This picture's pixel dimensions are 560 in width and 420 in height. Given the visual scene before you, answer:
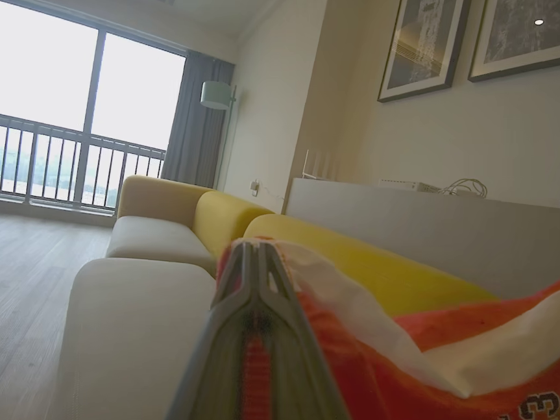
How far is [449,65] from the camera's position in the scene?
138.7cm

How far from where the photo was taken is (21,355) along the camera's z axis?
100.6 centimetres

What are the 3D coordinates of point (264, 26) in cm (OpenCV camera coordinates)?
(-12.9, -153.2, 260.1)

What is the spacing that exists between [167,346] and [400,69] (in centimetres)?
161.7

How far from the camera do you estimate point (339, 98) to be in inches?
73.75

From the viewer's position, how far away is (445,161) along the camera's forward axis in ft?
4.375

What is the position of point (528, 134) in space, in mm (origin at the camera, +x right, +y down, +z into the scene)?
(819, -252, 1095)

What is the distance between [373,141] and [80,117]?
2.498m

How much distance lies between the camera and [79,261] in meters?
1.880

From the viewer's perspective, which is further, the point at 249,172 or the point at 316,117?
the point at 249,172

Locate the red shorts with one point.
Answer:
(420, 380)

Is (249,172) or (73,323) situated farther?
(249,172)

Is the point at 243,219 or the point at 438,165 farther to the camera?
the point at 243,219

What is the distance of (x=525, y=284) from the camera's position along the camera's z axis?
2.565 ft

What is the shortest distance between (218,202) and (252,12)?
5.940 feet

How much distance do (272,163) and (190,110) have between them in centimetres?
140.4

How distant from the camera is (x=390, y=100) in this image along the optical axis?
1657mm

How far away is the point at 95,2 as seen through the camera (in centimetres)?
247.5
